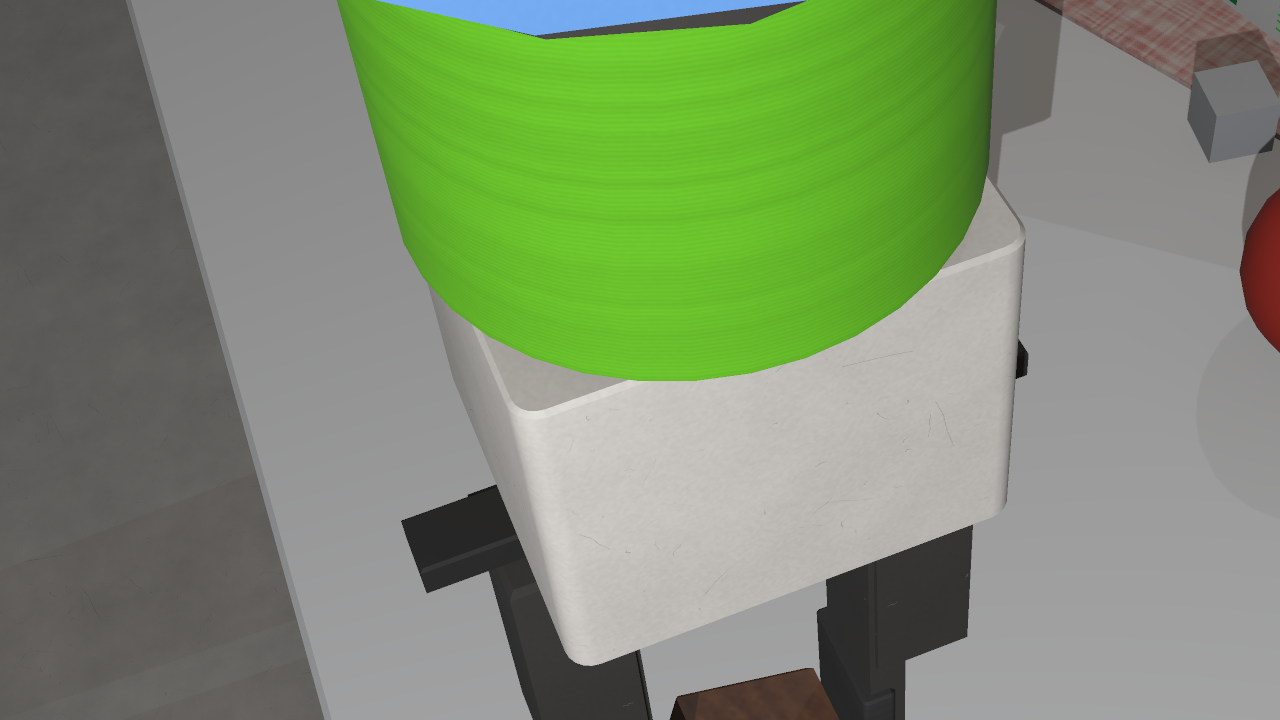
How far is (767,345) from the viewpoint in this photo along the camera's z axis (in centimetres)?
22.9

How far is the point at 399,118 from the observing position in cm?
21.9

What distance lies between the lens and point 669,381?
0.783 ft

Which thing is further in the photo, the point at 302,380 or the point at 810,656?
the point at 302,380

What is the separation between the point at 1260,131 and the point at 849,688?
346 mm

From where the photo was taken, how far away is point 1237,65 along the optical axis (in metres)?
0.65

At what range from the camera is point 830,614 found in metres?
0.36

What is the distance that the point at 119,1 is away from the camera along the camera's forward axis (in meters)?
1.88

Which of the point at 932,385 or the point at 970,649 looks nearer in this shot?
the point at 932,385

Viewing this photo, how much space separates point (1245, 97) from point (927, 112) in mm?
453

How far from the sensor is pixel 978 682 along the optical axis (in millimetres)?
544

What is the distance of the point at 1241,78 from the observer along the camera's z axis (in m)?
0.64

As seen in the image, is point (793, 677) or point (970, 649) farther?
point (970, 649)

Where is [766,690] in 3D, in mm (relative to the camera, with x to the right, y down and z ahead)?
(23, 61, 382)

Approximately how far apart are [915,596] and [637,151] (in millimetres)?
150

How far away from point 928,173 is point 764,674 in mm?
344

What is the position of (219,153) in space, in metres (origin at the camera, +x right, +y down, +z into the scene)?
(-0.143, -0.070, 0.700)
